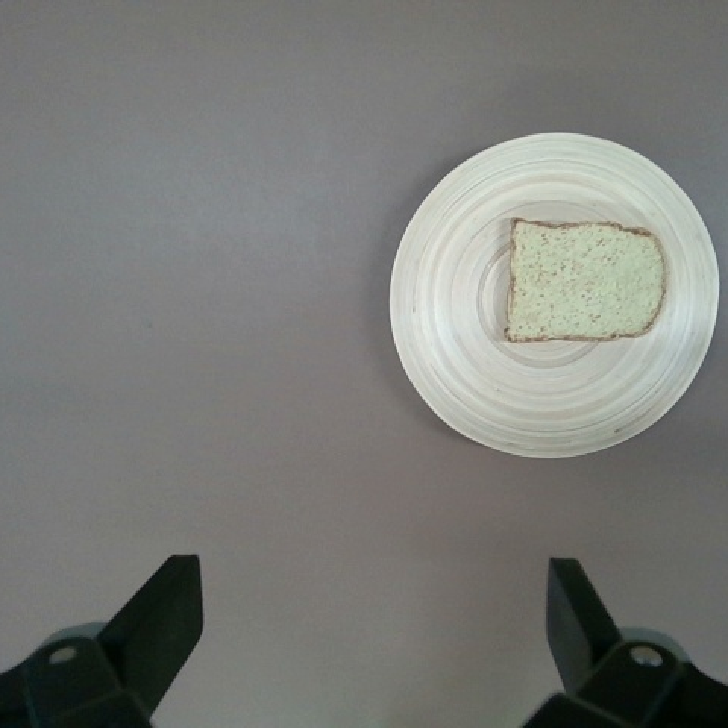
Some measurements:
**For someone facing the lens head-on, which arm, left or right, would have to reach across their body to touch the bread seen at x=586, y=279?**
Right.

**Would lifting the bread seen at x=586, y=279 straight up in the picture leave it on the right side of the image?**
Yes.

